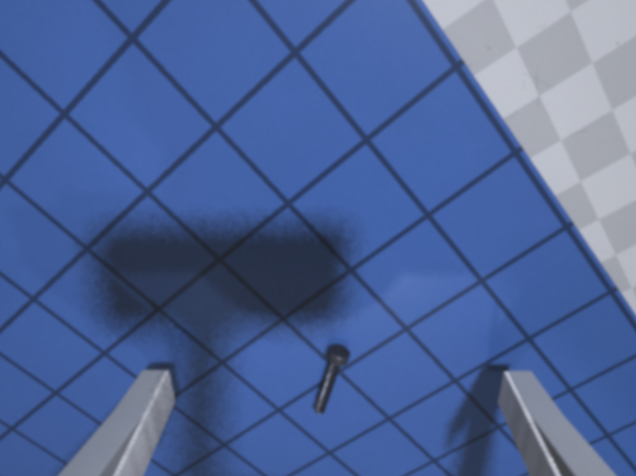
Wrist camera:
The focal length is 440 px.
What left/right and up/down correction puts the bolt dead ahead of the jaws? Answer in a sentence.
The in-plane displacement between the gripper axis and the bolt amounts to 0.0 in right and 0.3 in up.
What left/right and up/down correction puts the surface at (77, 160) dead ahead of the jaws? Answer in a sentence.
The in-plane displacement between the gripper axis and the surface at (77, 160) amounts to 2.9 in left and 2.9 in up.
Please tell me the depth of the bolt as seen from the camera. Answer in a sentence.
Seen from the camera, the bolt lies at a depth of 5.7 in.
